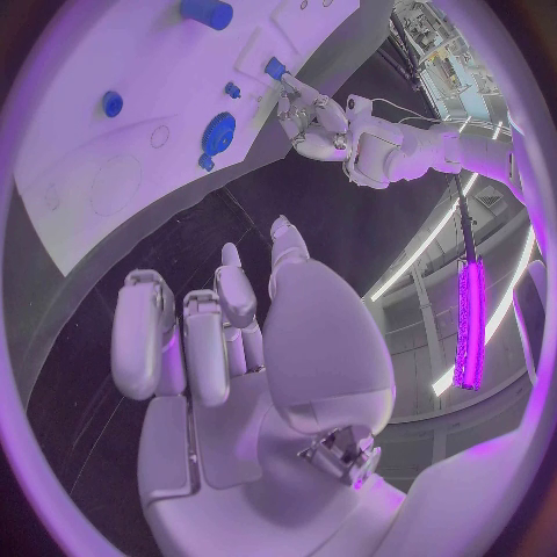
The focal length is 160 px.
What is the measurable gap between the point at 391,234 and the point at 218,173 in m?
1.275

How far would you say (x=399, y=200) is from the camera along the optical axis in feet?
2.954

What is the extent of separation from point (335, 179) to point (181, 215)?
920mm

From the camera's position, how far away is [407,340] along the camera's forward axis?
2.141 m

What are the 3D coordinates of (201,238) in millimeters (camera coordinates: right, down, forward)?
(-355, -158, 720)

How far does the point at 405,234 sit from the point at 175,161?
4.892 ft

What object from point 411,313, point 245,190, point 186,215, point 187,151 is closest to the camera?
point 187,151

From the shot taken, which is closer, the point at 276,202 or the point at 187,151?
the point at 187,151

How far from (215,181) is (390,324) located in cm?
339.7

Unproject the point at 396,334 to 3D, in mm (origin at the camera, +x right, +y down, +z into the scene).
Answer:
(2362, 868, 2371)

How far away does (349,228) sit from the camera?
101.3cm

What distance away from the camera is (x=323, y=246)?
106.8 cm

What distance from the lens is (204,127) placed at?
0.161 metres

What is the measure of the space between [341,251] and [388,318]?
8.087ft

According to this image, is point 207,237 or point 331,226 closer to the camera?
point 207,237

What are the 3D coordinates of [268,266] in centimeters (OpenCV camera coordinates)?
(-2.4, -5.4, 88.2)

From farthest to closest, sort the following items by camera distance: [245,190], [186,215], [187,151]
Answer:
[245,190], [186,215], [187,151]

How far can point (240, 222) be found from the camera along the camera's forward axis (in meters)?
0.861

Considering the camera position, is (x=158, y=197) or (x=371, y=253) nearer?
(x=158, y=197)

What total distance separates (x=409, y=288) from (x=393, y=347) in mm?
959

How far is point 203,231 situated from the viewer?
72.4cm

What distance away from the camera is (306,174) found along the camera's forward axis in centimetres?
88.7

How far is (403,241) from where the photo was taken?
1.021 metres
